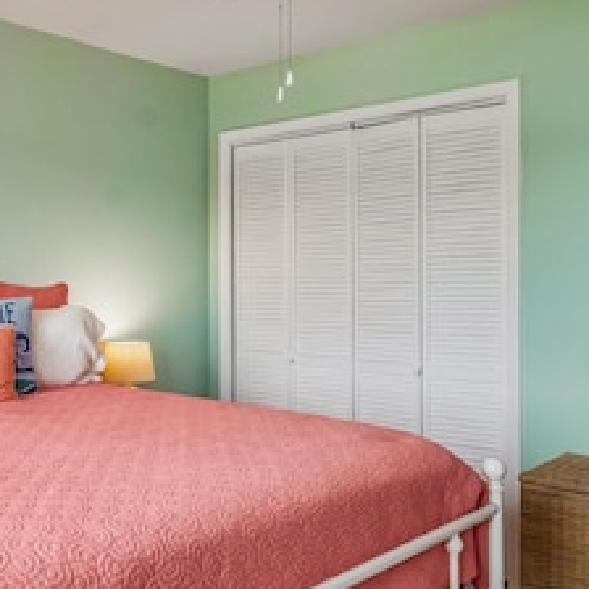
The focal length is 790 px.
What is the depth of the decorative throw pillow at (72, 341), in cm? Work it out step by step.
Endpoints: (67, 304), (67, 386)
Actual span ≈ 31.5 cm
Span in the image = 386 - 304 = 82 px
Depth = focal length · actual span / span in the image = 790 · 31.5 / 82 = 303.5 cm
